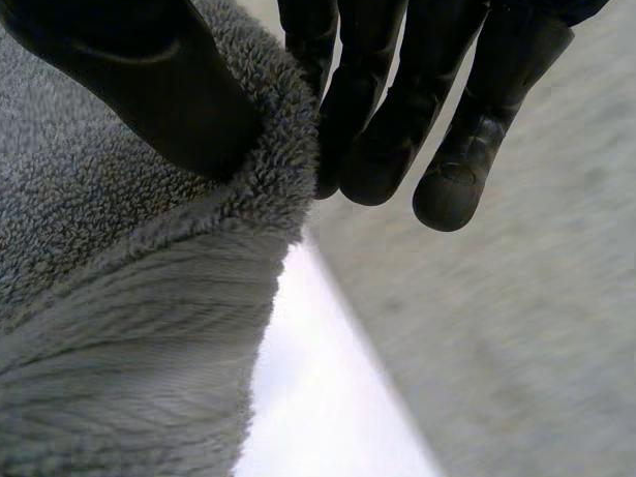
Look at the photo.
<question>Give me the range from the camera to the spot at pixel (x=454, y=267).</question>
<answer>The estimated depth of the spot at pixel (x=454, y=267) from the camera is 23.7 inches.</answer>
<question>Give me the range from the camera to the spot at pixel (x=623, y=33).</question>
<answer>The estimated depth of the spot at pixel (x=623, y=33) from the camera is 19.6 inches.</answer>
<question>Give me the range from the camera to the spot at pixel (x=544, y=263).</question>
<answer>The estimated depth of the spot at pixel (x=544, y=263) from the camera is 21.4 inches.</answer>
